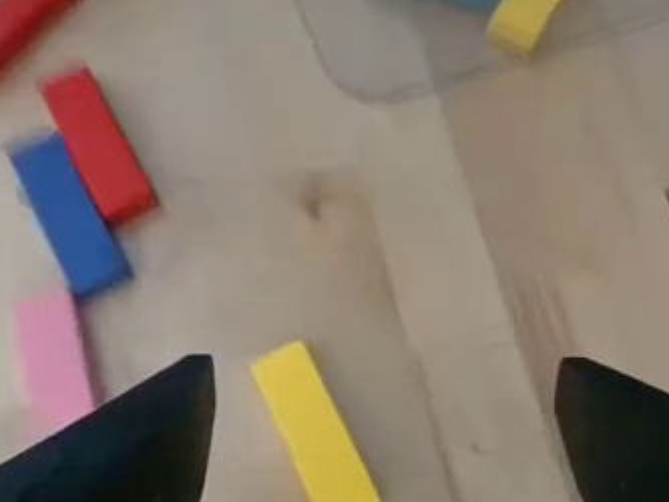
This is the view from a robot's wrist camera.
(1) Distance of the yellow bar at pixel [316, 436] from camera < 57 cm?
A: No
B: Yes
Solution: B: Yes
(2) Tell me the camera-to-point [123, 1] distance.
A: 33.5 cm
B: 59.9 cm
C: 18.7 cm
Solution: A: 33.5 cm
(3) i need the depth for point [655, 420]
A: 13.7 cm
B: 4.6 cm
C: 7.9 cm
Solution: C: 7.9 cm
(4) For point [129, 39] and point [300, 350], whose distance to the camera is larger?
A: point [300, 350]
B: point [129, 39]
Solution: B: point [129, 39]
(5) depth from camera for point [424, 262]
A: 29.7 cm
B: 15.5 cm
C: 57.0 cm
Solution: A: 29.7 cm
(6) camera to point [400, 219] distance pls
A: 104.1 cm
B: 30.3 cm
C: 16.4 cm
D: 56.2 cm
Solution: B: 30.3 cm
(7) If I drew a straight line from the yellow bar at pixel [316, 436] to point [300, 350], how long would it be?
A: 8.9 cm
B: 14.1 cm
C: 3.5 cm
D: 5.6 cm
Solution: C: 3.5 cm
